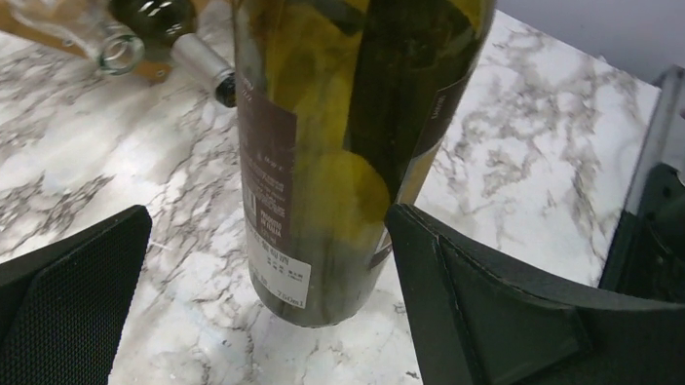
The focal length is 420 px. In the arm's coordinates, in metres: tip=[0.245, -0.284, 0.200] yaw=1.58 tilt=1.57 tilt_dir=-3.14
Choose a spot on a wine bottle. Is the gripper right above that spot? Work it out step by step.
Wine bottle: pixel (149, 4)
Spot straight below the gripper: (268, 214)
Error right in the picture ≈ -0.099 m
Error up in the picture ≈ 0.245 m
Picture right, in the arm's axes = (cos(yaw), sin(yaw)) = (cos(1.58), sin(1.58)) = (-0.009, 1.000)
Picture up, in the arm's axes = (-sin(yaw), cos(yaw)) = (-1.000, -0.009)
Move = error right · picture right + error up · picture up = -0.099 · (-0.009, 1.000) + 0.245 · (-1.000, -0.009) = (-0.244, -0.101) m
New position = tip + move = (0.245, -0.284) + (-0.244, -0.101) = (0.001, -0.385) m
Length of the move = √((-0.244)² + (-0.101)²) = 0.264 m
Lined up (within 0.02 m)? 0.264 ≥ 0.02, so no
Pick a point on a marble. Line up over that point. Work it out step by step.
Marble: pixel (25, 143)
Spot straight below the gripper: (268, 214)
Error right in the picture ≈ -0.205 m
Error up in the picture ≈ 0.172 m
Picture right, in the arm's axes = (cos(yaw), sin(yaw)) = (cos(1.58), sin(1.58)) = (-0.009, 1.000)
Picture up, in the arm's axes = (-sin(yaw), cos(yaw)) = (-1.000, -0.009)
Move = error right · picture right + error up · picture up = -0.205 · (-0.009, 1.000) + 0.172 · (-1.000, -0.009) = (-0.170, -0.207) m
New position = tip + move = (0.245, -0.284) + (-0.170, -0.207) = (0.075, -0.491) m
Length of the move = √((-0.170)² + (-0.207)²) = 0.268 m
Already lined up (within 0.02 m)? 0.268 ≥ 0.02, so no
